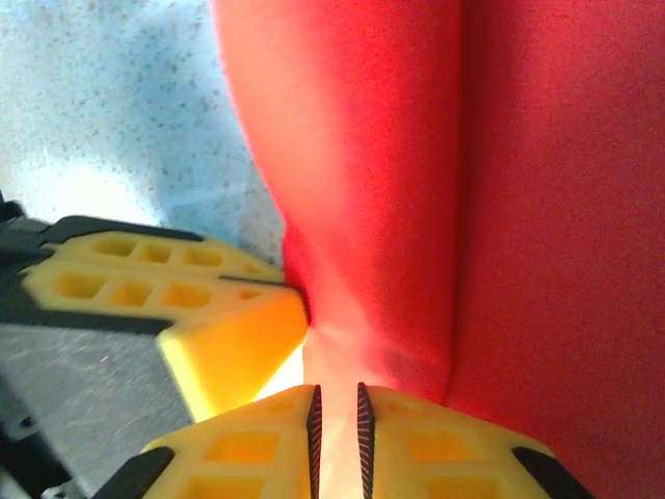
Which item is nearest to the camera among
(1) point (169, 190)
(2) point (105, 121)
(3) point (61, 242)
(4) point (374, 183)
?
(4) point (374, 183)

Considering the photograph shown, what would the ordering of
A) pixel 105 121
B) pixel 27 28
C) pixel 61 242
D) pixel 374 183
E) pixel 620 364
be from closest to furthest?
pixel 620 364, pixel 374 183, pixel 61 242, pixel 105 121, pixel 27 28

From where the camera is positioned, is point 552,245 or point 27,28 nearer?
point 552,245

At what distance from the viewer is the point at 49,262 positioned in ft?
0.315

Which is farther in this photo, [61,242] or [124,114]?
[124,114]

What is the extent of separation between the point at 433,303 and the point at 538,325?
2.0 centimetres

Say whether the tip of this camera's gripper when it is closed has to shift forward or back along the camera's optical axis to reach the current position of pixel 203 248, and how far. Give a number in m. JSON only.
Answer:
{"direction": "forward", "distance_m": 0.024}

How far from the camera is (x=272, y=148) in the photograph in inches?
4.12

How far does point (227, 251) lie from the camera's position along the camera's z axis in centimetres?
12.0

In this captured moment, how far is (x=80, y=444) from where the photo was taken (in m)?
0.090

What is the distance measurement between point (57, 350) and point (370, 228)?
67mm

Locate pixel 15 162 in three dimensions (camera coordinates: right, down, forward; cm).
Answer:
(-31.9, -9.1, 40.3)

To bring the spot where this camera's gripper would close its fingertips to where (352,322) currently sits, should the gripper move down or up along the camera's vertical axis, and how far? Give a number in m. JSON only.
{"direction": "up", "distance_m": 0.018}

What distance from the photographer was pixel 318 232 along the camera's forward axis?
9.9 centimetres

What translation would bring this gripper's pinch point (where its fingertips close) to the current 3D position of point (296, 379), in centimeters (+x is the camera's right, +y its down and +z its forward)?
(-1.3, 0.6, 3.7)

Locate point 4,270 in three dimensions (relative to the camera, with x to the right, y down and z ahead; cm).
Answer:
(-7.6, 0.4, 9.3)

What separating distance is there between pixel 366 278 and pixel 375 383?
1.07 inches

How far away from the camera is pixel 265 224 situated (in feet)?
0.391

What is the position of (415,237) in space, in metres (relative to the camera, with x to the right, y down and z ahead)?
(0.016, -0.003, 0.081)

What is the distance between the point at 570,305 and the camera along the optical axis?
6.4 cm

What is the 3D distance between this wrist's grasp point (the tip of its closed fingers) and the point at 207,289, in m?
0.042

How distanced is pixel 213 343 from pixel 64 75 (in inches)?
8.16

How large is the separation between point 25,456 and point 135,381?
48 mm

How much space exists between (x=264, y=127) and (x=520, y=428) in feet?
0.294

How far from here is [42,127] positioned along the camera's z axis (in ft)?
0.930

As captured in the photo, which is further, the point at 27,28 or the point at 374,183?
the point at 27,28

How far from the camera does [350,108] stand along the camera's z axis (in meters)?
0.082
